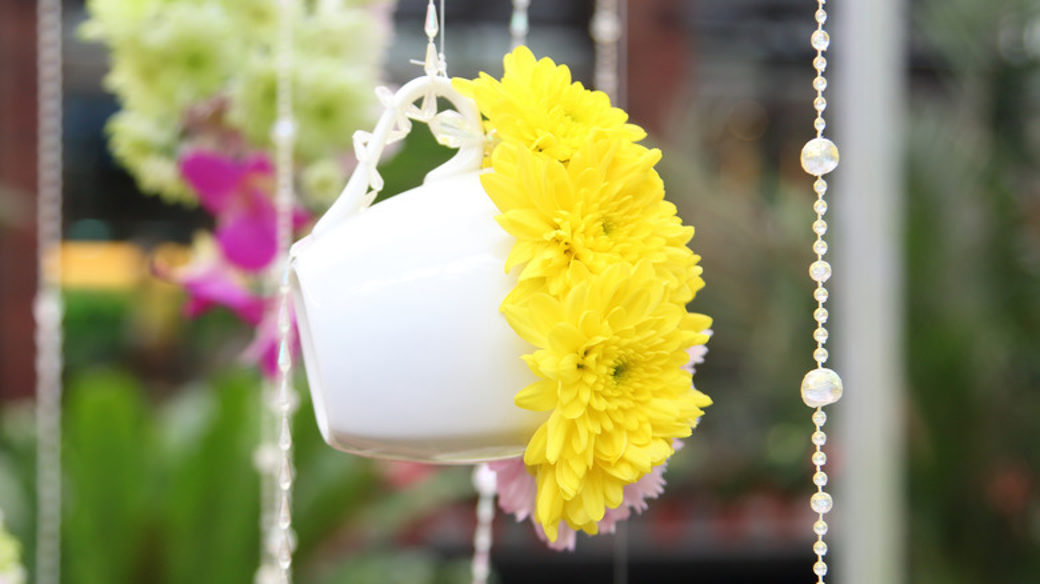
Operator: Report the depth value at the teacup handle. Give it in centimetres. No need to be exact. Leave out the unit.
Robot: 44
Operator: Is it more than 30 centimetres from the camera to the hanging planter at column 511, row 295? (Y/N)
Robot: Y
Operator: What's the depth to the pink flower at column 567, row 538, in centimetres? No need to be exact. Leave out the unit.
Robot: 43
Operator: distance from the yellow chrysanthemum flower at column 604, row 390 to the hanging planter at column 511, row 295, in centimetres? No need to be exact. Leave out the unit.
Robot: 3
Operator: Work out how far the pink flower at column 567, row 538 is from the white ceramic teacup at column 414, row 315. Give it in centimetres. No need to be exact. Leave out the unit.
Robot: 8
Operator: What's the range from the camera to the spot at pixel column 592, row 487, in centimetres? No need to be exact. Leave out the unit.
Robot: 40
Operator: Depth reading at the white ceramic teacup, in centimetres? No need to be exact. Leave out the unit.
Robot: 40
